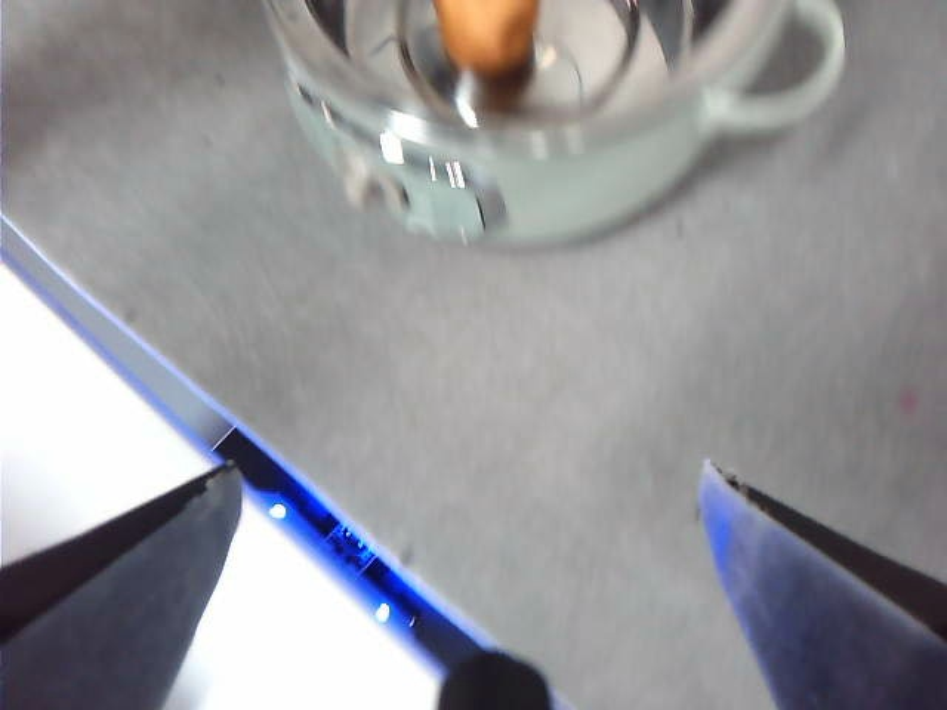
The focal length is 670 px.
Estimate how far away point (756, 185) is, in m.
0.400
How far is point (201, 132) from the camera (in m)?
0.423
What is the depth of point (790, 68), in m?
0.410
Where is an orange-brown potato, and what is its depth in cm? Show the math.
Location: (489, 33)
Edge pixels: (443, 38), (531, 38)
Size in pixels = 531 - 443 = 88 px
Actual size ~ 4.5 cm
Distance from the camera = focal length * actual size / size in pixels = 670 * 4.5 / 88 = 34.3 cm
